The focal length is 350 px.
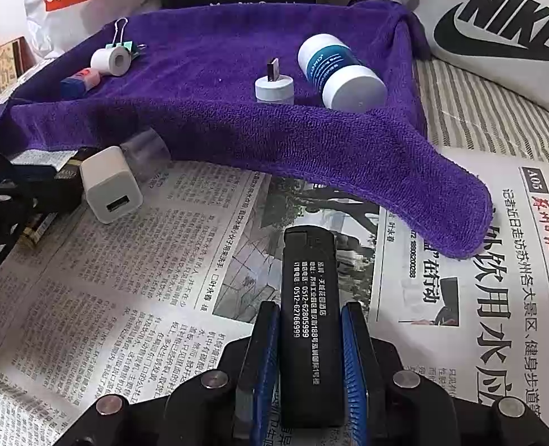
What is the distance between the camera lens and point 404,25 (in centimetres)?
23.9

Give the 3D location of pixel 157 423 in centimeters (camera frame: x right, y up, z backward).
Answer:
(-2.9, -4.8, -7.0)

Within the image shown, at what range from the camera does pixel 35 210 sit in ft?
0.49

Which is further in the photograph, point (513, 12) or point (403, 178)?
point (513, 12)

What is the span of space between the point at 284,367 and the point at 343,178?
9.4 cm

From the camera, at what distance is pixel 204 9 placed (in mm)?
313

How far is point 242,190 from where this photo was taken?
0.571ft

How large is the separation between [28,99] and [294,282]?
30.0 cm

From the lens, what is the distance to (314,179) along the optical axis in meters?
0.17

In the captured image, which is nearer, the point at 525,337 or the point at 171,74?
the point at 525,337

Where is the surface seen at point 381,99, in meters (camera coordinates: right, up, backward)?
(0.058, 0.069, -0.176)

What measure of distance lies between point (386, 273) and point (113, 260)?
124mm

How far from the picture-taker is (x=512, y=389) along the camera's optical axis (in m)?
0.09

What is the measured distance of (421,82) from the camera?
0.24 metres

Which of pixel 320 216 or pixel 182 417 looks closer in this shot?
pixel 182 417

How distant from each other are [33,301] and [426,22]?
0.35 m

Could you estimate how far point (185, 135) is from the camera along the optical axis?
0.580 feet
